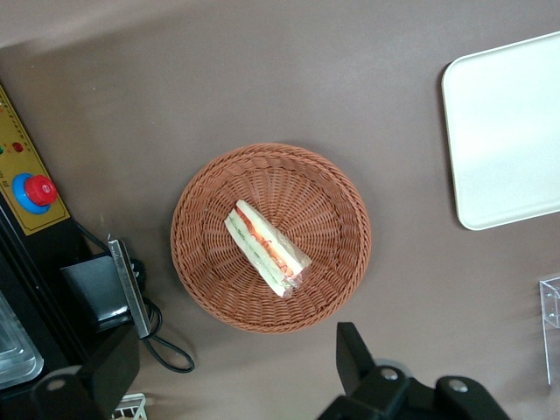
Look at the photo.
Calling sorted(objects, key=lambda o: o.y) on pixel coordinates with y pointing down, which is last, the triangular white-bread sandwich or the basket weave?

The triangular white-bread sandwich

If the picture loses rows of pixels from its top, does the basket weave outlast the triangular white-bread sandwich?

No

